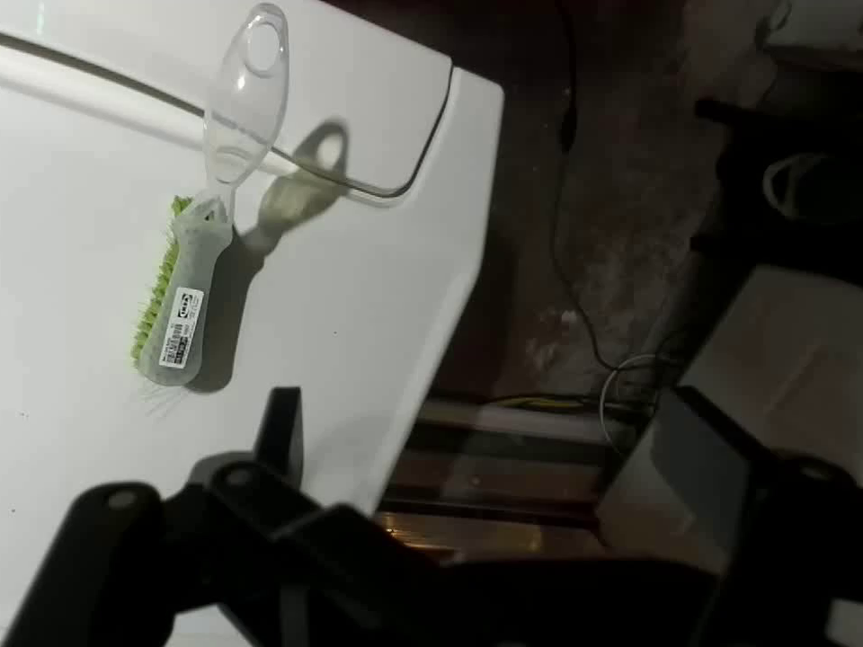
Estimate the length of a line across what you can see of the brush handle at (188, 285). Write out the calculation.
Physical span ~ 14.5 cm
Endpoints: (163, 385), (210, 199)
Span in the image = sqrt((210 - 163)**2 + (385 - 199)**2) = 192 px
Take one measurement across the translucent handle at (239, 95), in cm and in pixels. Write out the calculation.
Physical span ~ 5.4 cm
Endpoints: (210, 89), (285, 106)
Span in the image = sqrt((285 - 210)**2 + (106 - 89)**2) = 77 px
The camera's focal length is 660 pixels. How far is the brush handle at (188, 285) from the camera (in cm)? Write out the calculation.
Depth = focal length * physical span / span in the image = 660 * 14.5 / 192 = 49.8 cm
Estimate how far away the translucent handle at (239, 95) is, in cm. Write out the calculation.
Depth = focal length * physical span / span in the image = 660 * 5.4 / 77 = 46.3 cm
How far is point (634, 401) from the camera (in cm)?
189.7
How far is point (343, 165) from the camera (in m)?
0.499
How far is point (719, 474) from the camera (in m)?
0.132
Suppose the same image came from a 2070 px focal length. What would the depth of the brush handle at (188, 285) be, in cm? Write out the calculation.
Depth = focal length * physical span / span in the image = 2070 * 14.5 / 192 = 156.3 cm
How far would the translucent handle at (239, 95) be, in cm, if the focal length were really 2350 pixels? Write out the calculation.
Depth = focal length * physical span / span in the image = 2350 * 5.4 / 77 = 164.8 cm
